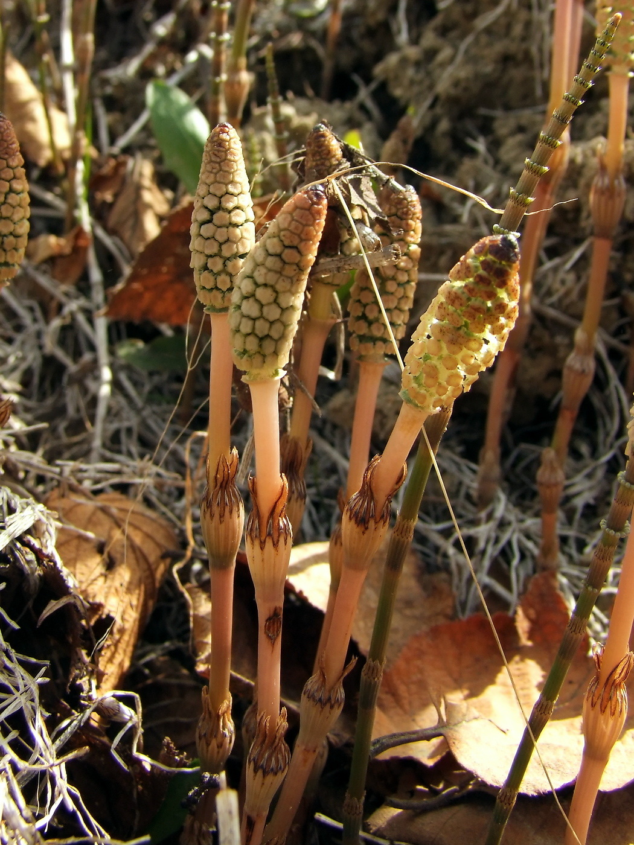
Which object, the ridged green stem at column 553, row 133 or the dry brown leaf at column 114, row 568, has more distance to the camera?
The dry brown leaf.
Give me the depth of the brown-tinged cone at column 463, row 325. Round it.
0.18 meters or so.
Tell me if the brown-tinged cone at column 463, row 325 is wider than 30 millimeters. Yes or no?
no
